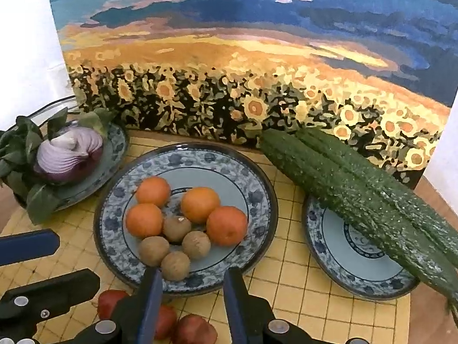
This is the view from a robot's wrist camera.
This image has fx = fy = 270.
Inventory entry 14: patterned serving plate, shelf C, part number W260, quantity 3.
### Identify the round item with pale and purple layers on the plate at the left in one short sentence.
It is a red onion.

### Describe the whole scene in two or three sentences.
Blue-patterned plates of produce sit on a yellow checked surface, with orange fruits and small brown round items on the middle plate, a purple onion on the left and long green cucumbers across the right one. A colorful picture of sunflowers stands behind them. Dark gripper parts and some reddish round items appear along the bottom.

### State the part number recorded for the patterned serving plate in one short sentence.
The part number is W260.

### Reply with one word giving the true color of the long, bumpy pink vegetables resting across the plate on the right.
Green

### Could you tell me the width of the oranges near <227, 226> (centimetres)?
3.4cm

